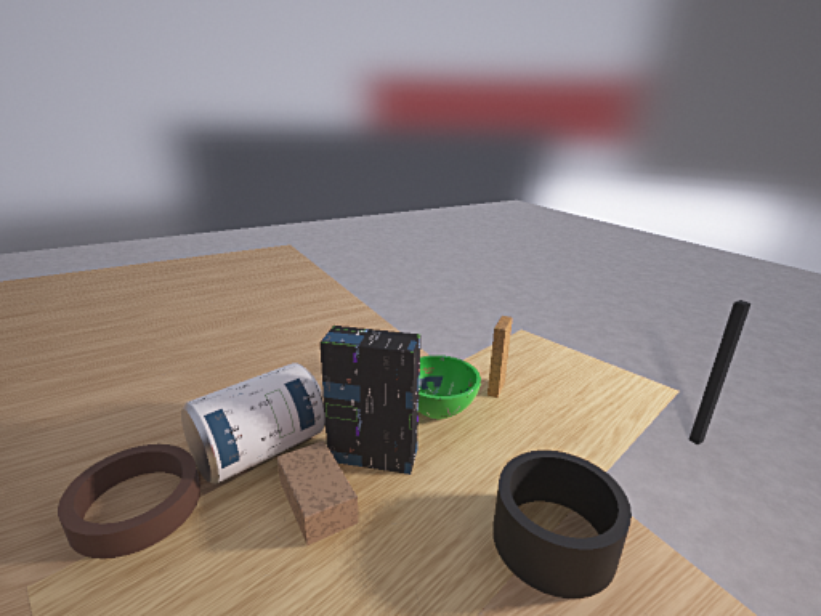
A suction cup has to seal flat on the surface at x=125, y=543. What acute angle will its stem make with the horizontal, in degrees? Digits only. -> 0
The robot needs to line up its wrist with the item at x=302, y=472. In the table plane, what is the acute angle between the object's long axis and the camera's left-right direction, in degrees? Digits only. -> 60
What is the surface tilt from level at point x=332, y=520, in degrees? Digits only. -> 90
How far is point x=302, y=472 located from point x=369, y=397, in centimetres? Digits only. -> 8
